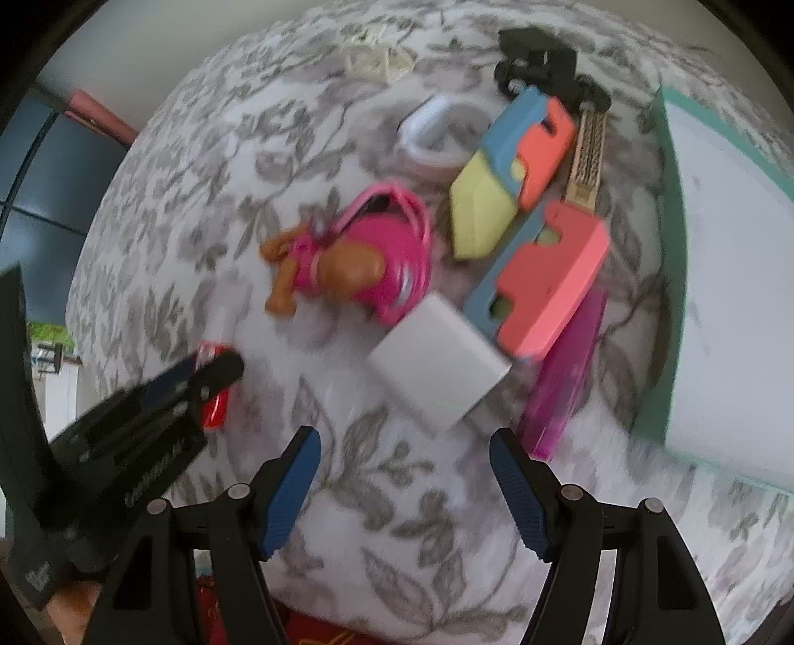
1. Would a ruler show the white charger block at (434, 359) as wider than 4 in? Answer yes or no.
No
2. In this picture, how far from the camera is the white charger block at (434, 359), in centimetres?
11.3 cm
